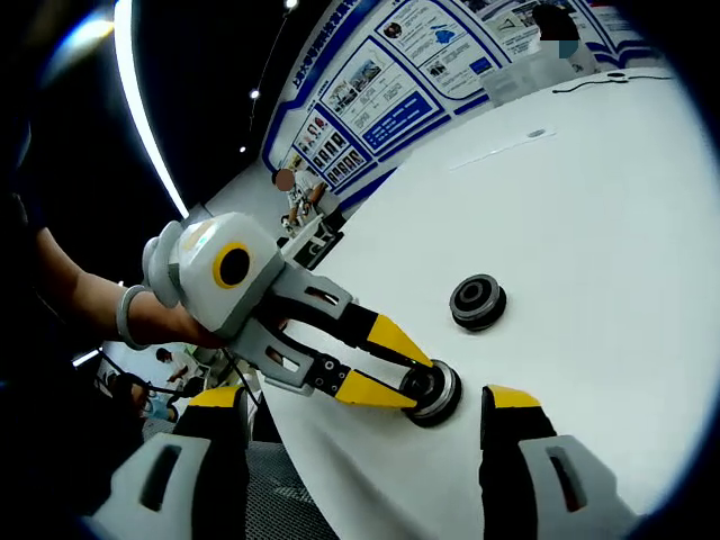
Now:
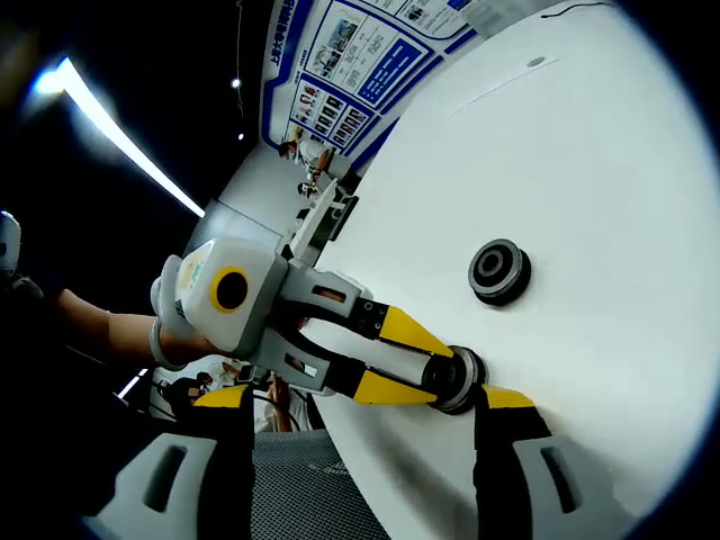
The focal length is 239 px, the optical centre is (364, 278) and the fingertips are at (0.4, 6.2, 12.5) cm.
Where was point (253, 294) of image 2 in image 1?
[252, 276]
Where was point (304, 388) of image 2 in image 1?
[281, 384]
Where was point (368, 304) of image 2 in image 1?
[359, 309]
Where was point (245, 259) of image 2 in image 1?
[254, 240]
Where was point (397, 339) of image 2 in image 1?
[384, 344]
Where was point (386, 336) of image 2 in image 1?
[373, 340]
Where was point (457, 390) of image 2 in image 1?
[433, 400]
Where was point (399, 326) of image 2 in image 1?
[386, 333]
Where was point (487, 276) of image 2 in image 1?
[467, 302]
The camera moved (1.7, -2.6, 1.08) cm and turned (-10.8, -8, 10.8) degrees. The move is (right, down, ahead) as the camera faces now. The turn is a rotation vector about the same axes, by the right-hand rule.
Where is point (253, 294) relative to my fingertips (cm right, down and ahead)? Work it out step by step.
Same point in image 1: (252, 276)
Lens distortion: small
Corrected for the turn = (252, 276) rotated by (10.8, 8, -10.8) degrees = (287, 249)
Disparity in y = 249 - 294 = -45 px
Pixels from centre = 249 - 278 = -29 px
Depth = (focal length * move down - pixels from centre * move ahead) / disparity = (239 * (-2.6) - (-29) * 1.08) / (-45) = (-621.4 - (-31.32)) / (-45) = -590.08 / (-45) = 13.1 cm
Right of the camera: about -6.6 cm
Down from the camera: about 0.9 cm
Offset = (right, down, depth) - fingertips = (-6.6, 0.9, 13.1) - (0.4, 6.2, 12.5) = (-7.0, -5.3, 0.6) cm
Between the fingers? no
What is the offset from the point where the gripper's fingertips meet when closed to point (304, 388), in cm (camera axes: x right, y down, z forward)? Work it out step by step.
Same point in image 1: (281, 384)
Lens distortion: significant, but it mostly cancels in the depth
Corrected for the turn = (281, 384) rotated by (10.8, 8, -10.8) degrees = (336, 341)
Disparity in y = 341 - 388 = -47 px
Pixels from centre = 341 - 278 = 63 px
Depth = (focal length * move down - pixels from centre * move ahead) / disparity = (239 * (-2.6) - 63 * 1.08) / (-47) = (-621.4 - 68.04) / (-47) = -689.44 / (-47) = 14.7 cm
Right of the camera: about -4.1 cm
Down from the camera: about 7.5 cm
Offset = (right, down, depth) - fingertips = (-4.1, 7.5, 14.7) - (0.4, 6.2, 12.5) = (-4.5, 1.3, 2.2) cm
Between the fingers? no
